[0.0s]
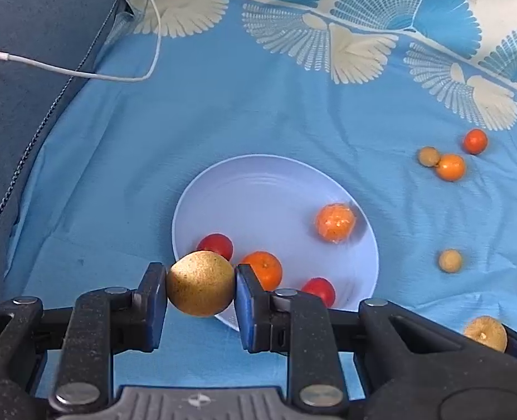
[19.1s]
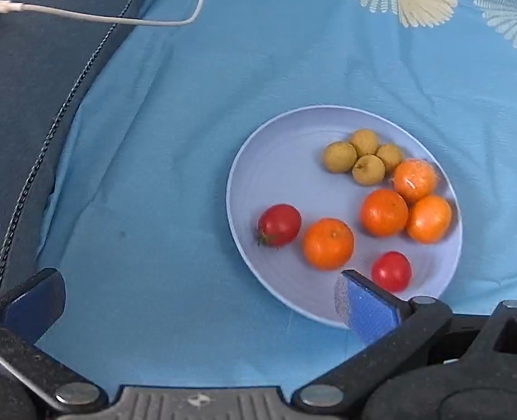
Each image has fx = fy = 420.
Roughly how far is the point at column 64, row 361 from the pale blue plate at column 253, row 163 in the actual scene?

around 20.5 cm

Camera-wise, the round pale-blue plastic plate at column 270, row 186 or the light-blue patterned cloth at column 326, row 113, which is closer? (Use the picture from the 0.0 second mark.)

the round pale-blue plastic plate

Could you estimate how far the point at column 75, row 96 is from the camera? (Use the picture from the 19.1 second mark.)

around 32.4 cm

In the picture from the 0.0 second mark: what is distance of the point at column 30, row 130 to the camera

around 32.8 cm

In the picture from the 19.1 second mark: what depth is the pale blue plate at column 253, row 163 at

around 32.4 cm

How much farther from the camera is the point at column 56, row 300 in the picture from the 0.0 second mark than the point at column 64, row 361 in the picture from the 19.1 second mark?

5.1 cm

